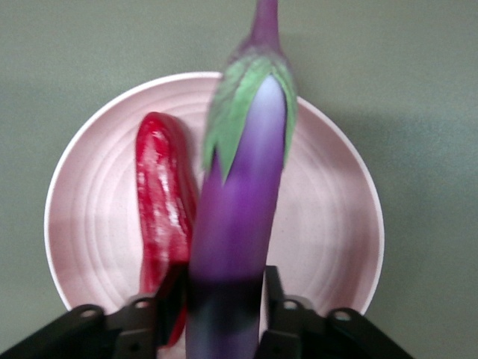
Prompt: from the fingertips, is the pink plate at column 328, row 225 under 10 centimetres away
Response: yes

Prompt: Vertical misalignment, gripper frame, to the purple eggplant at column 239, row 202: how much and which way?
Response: up: 5.8 centimetres

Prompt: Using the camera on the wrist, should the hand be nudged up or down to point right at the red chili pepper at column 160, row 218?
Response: up

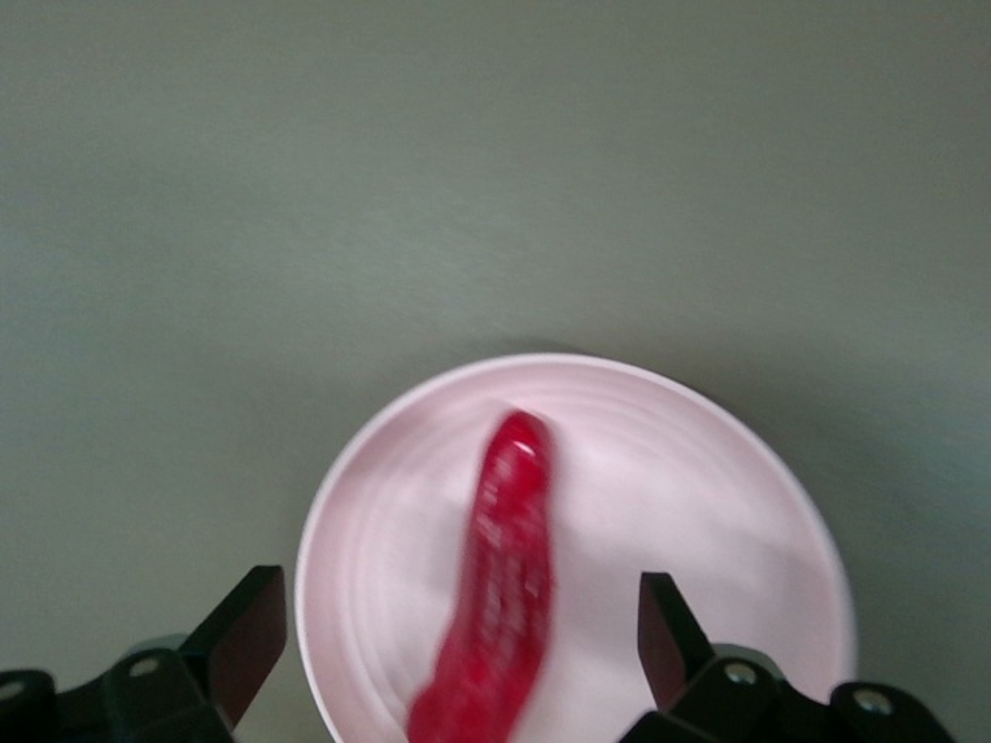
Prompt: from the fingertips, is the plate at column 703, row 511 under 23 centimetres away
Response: yes

